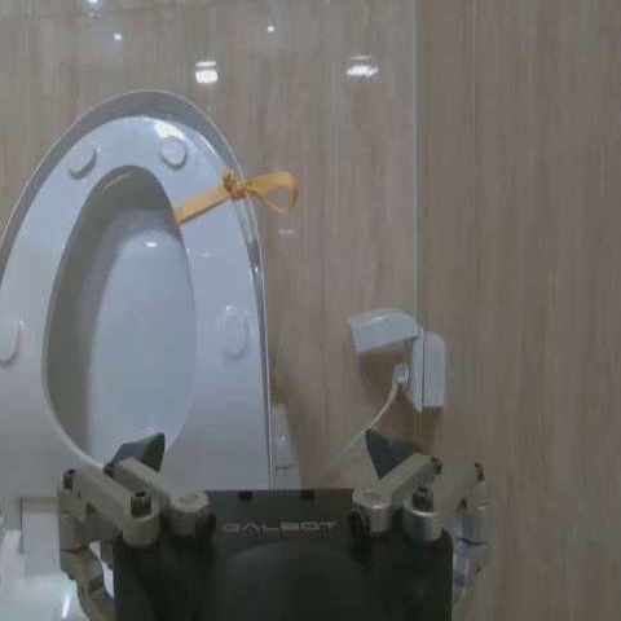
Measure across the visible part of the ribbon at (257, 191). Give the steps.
Actual size ≈ 14.2 cm
Opposite edges: (191, 198), (298, 187)
Size in the image = √((298 - 191)² + (198 - 187)²) = 108 px
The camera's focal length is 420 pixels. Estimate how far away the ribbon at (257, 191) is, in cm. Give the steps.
Depth = focal length · actual size / size in the image = 420 · 14.2 / 108 = 55.2 cm
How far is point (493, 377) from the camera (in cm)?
52.4
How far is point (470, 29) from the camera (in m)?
0.588
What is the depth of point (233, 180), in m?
0.542
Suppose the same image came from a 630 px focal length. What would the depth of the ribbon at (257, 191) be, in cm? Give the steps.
Depth = focal length · actual size / size in the image = 630 · 14.2 / 108 = 82.8 cm
